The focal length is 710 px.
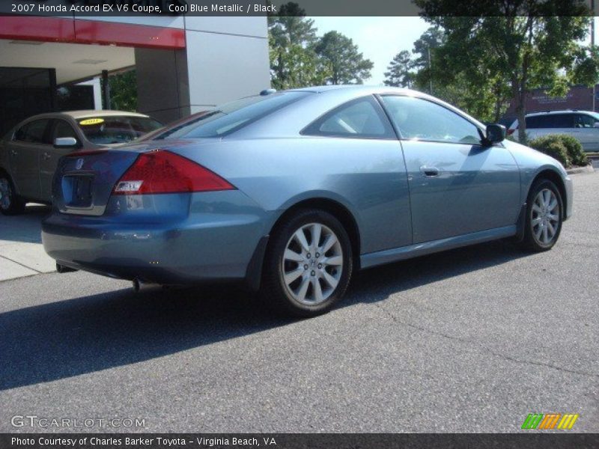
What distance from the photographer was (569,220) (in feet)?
28.2

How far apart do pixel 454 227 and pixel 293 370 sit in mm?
2320

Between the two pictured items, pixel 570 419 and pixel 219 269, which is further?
pixel 219 269

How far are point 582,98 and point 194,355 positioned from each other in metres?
53.3

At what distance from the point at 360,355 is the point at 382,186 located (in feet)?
4.90

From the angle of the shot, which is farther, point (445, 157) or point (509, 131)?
point (509, 131)

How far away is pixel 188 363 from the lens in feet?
12.7

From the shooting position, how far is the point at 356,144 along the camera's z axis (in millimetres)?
4934

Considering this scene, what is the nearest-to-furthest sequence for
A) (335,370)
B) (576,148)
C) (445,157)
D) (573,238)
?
(335,370)
(445,157)
(573,238)
(576,148)

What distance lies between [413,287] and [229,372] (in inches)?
83.3

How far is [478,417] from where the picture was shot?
3.05 m

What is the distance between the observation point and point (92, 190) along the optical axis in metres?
4.39

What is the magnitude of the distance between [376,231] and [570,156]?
14.8 metres

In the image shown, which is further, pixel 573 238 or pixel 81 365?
pixel 573 238

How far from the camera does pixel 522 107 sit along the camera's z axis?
68.1 feet

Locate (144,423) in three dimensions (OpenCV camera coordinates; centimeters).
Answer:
(-68, 87, 310)

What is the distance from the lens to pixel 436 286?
5406 mm

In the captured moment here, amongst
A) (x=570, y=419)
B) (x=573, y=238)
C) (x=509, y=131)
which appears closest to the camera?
(x=570, y=419)

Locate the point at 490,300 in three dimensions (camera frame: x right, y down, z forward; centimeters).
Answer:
(133, 53, 494)

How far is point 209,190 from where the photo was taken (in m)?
4.12

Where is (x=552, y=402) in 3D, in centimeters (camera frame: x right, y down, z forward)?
(114, 80, 320)

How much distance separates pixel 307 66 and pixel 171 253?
163 feet

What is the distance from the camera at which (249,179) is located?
4281 mm
